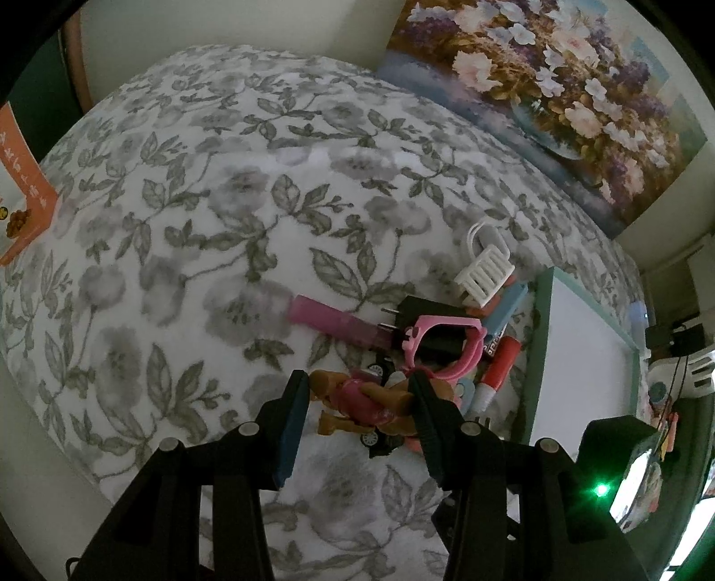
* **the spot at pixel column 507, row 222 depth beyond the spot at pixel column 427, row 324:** 11.5cm
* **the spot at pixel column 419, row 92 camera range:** 35.6cm
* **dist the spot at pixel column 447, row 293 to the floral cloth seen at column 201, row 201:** 24.6cm
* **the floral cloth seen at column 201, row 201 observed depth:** 21.5cm
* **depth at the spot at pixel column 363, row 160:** 26.8cm
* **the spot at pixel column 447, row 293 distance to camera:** 24.2cm
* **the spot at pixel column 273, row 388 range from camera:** 18.4cm
